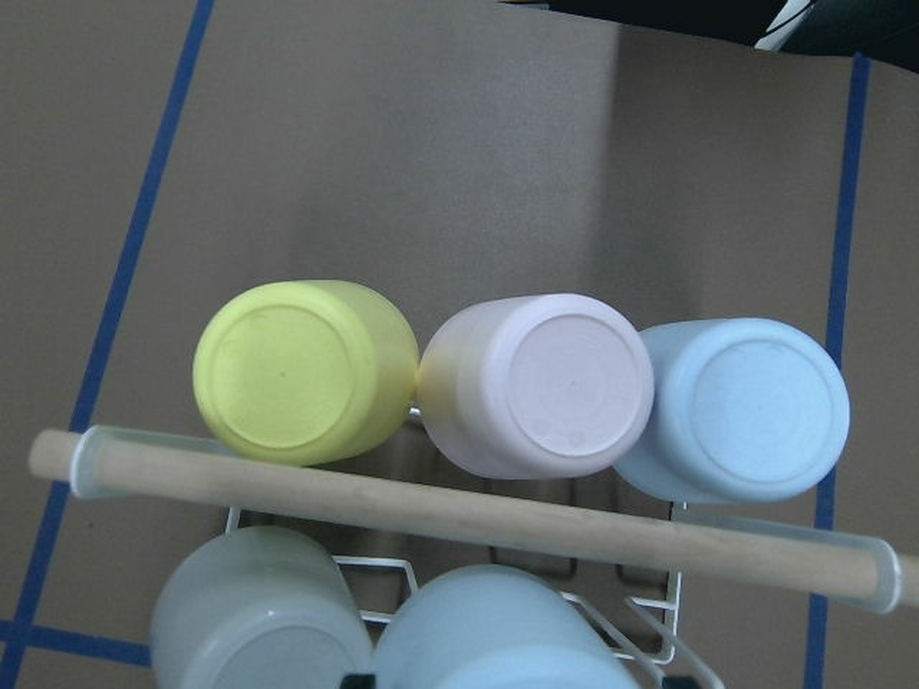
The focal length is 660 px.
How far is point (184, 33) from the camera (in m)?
0.40
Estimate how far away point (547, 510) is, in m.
0.18
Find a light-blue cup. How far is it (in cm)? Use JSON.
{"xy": [748, 427], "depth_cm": 20.4}
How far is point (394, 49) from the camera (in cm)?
40.2
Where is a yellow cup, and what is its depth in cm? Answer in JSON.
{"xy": [305, 372], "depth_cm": 20.3}
